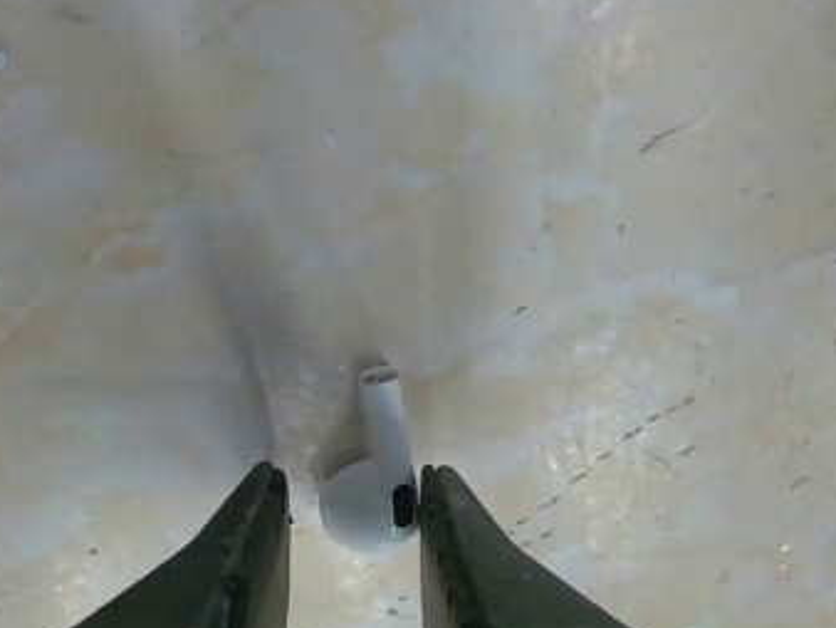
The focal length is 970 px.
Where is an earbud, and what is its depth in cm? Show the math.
Location: (369, 500)
Edge pixels: (368, 369), (368, 552)
Apparent size = 552 - 369 = 183 px
Actual size ≈ 3.0 cm
Depth = focal length · actual size / apparent size = 970 · 3.0 / 183 = 15.9 cm
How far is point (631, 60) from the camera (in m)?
0.122
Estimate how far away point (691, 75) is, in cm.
12.4
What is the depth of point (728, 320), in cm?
15.2
